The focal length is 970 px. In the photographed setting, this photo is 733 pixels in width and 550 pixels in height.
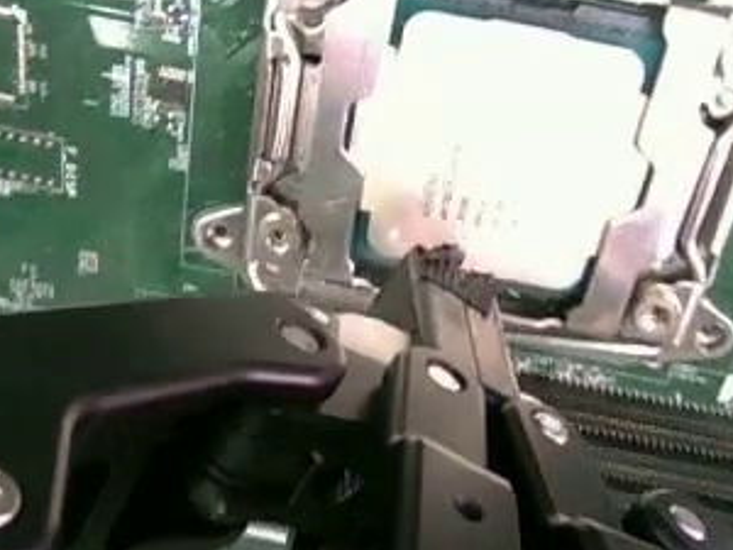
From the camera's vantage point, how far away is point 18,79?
17.6 cm

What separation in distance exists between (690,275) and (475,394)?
66 millimetres

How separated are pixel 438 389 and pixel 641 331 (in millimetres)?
69

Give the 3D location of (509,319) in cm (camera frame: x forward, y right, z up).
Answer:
(17.6, 2.6, -0.8)

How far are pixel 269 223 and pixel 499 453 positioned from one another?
6.9 centimetres

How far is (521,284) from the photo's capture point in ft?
0.57

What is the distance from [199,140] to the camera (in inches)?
6.94

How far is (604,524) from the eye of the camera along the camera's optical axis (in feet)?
0.37

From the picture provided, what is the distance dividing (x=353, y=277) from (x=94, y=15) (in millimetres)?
63

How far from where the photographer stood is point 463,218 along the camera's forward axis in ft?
0.55

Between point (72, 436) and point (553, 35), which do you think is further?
point (553, 35)

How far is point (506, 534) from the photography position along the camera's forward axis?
93 mm

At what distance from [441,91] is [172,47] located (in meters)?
0.05

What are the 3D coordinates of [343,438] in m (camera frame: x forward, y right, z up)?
(0.113, -0.003, -0.019)

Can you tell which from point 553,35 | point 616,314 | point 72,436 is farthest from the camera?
point 616,314

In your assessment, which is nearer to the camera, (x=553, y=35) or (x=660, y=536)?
(x=660, y=536)

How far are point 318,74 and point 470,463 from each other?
0.08 meters

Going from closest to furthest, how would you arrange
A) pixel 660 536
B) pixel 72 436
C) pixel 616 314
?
1. pixel 72 436
2. pixel 660 536
3. pixel 616 314

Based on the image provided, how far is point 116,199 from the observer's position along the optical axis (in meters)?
0.18

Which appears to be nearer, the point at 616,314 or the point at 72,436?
the point at 72,436

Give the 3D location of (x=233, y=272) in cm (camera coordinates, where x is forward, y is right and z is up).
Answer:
(18.7, -2.6, 0.0)

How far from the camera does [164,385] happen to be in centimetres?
9.6

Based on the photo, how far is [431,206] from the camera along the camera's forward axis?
0.17 m
